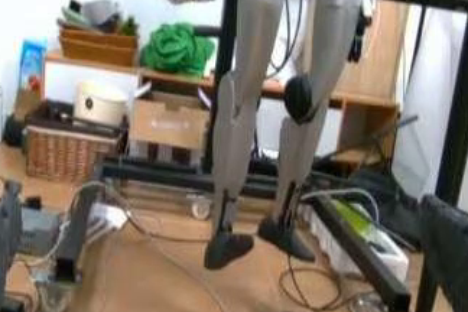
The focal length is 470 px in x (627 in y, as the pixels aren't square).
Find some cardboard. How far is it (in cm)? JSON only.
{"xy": [166, 119], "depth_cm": 210.5}
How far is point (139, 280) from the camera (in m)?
1.55
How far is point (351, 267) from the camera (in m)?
1.72
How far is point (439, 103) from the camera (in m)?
2.07
